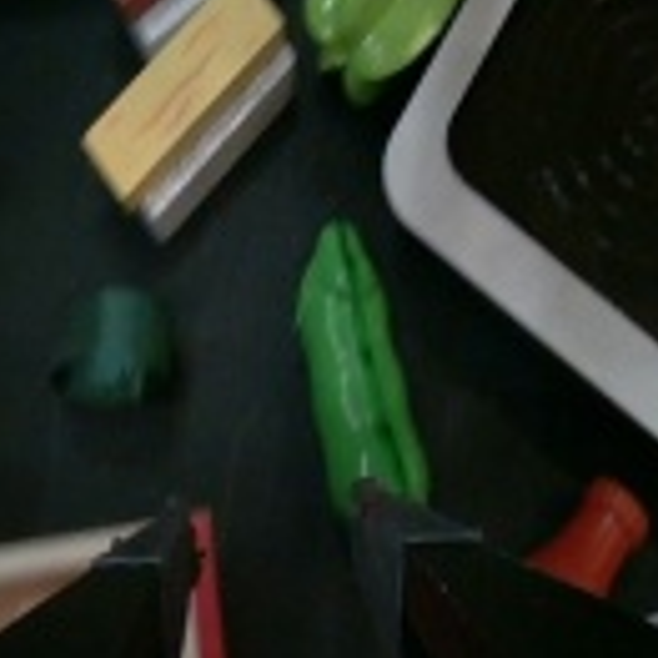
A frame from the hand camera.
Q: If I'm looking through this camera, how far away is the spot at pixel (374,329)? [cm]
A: 27.4 cm
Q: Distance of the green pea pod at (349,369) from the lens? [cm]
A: 26.8 cm
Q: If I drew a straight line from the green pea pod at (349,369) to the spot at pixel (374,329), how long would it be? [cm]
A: 1.4 cm
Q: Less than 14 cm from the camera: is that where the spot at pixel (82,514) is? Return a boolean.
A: false
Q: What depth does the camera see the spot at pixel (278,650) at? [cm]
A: 26.8 cm
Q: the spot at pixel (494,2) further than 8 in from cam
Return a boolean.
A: true
